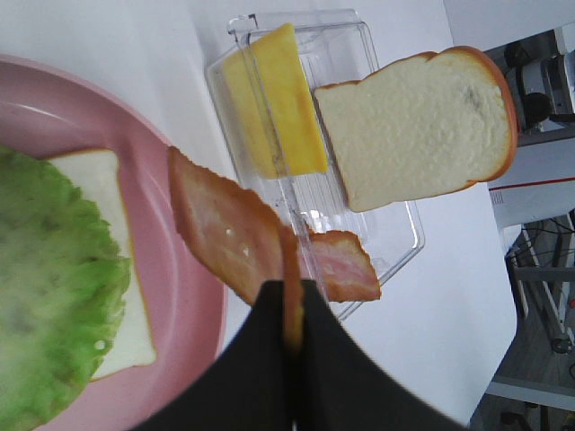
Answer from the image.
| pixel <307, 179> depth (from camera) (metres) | 0.348 |
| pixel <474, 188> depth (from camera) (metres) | 0.578 |
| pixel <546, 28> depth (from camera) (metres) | 0.532 |
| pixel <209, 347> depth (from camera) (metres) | 0.237 |
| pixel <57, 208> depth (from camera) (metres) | 0.188 |
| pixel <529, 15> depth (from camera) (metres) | 0.535 |
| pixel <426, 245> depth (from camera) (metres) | 0.476 |
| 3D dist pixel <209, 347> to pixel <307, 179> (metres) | 0.156 |
